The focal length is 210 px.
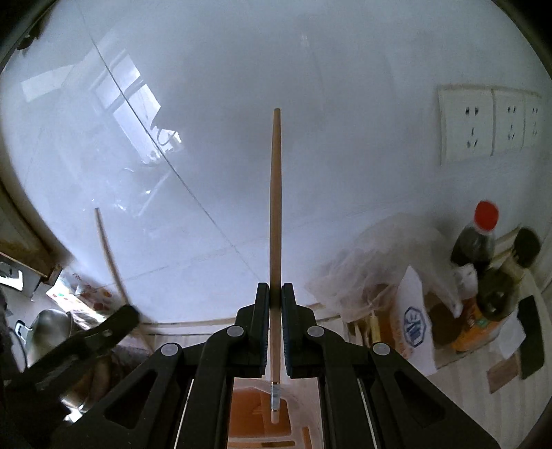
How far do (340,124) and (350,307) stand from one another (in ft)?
0.653

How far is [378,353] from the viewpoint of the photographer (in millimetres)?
62

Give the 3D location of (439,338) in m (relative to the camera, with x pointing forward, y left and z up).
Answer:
(0.176, -0.198, -0.125)

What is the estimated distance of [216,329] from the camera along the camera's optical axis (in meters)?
0.423

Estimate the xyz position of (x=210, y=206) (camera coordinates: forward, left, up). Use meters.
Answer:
(0.216, 0.067, 0.029)

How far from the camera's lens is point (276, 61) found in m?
0.120

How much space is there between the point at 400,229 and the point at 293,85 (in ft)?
0.641

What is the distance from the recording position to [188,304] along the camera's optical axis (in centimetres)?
37.2

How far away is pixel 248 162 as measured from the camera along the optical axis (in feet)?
0.595

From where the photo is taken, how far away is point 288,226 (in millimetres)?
231

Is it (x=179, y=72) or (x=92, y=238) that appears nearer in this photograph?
(x=179, y=72)

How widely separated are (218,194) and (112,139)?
0.134 metres

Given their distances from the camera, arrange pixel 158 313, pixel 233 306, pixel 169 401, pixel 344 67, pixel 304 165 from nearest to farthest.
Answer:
1. pixel 169 401
2. pixel 344 67
3. pixel 304 165
4. pixel 233 306
5. pixel 158 313

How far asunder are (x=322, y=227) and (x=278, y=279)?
13.2 cm

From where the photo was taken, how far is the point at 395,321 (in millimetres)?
204

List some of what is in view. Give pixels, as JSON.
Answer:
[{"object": "wall socket panel", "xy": [466, 126]}, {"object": "red-capped sauce bottle", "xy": [478, 238]}]

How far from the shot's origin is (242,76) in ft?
0.422

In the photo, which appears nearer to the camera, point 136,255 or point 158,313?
point 136,255
